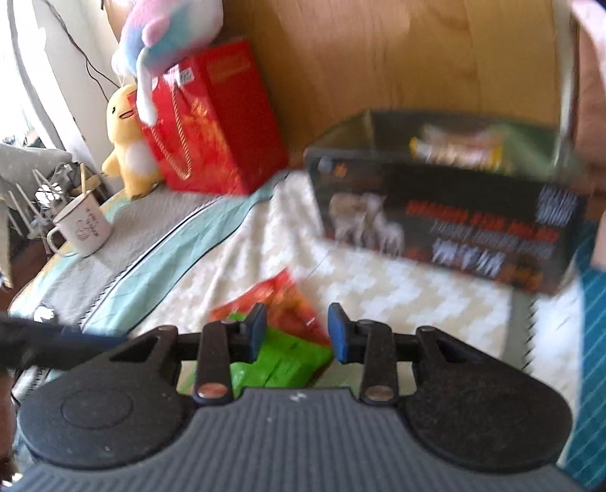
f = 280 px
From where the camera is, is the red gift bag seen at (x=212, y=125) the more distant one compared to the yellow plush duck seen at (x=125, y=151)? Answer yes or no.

no

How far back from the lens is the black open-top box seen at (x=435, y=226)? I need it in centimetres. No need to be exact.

Close to 16 cm.

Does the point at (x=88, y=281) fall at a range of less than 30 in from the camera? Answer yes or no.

yes

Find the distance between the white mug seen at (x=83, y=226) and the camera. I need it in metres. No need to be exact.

About 0.36 m.

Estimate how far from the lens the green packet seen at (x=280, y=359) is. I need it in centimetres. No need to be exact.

About 13 cm from the camera.

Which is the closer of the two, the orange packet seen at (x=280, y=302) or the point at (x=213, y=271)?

The orange packet seen at (x=280, y=302) is in front.

